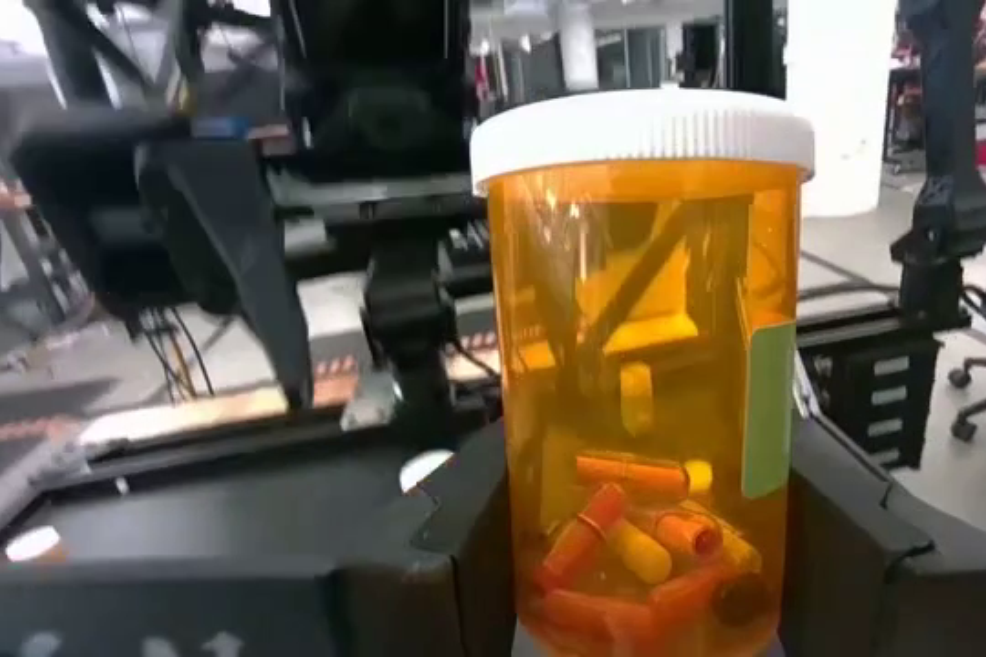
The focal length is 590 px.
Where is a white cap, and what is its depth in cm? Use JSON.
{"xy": [647, 125], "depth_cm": 6.5}
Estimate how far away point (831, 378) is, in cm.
67.6
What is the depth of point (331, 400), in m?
0.667
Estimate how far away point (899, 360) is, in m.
0.683
